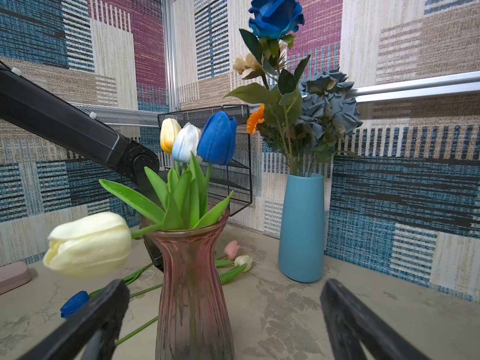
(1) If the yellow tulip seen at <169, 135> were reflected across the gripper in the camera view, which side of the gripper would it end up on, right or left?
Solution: right
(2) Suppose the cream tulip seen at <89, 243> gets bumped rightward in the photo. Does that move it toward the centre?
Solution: yes
